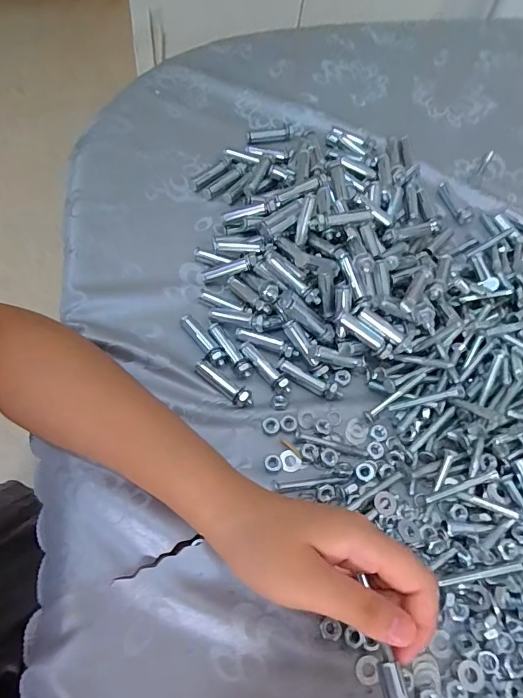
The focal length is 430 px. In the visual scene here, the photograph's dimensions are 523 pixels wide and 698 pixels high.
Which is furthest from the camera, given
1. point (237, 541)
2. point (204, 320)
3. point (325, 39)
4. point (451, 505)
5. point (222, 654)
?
point (325, 39)

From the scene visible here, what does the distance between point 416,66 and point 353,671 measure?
0.656m

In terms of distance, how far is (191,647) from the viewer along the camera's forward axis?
0.256 meters

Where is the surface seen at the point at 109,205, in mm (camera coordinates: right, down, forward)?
(-153, -143, 437)

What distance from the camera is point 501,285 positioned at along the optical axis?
0.383m

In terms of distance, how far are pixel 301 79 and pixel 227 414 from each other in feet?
1.431

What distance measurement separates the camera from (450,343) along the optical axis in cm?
36.8

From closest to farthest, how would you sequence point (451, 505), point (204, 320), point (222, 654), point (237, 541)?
point (237, 541), point (222, 654), point (451, 505), point (204, 320)

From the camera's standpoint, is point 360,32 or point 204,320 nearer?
point 204,320

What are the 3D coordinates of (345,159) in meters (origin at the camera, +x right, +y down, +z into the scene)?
(0.081, -0.187, 0.460)

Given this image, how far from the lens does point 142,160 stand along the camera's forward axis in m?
0.470

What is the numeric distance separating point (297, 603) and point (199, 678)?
111mm

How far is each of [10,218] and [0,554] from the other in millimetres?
1594

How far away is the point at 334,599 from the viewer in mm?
198

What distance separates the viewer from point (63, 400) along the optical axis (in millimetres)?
266

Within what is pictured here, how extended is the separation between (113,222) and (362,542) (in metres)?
0.366

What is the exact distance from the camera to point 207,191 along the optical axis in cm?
44.5

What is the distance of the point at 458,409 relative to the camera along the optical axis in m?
0.340

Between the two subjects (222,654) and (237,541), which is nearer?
(237,541)

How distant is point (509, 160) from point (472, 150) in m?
0.043

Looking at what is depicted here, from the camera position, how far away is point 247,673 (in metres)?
0.254

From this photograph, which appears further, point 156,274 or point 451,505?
point 156,274

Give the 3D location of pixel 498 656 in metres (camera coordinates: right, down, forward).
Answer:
(0.147, 0.192, 0.267)
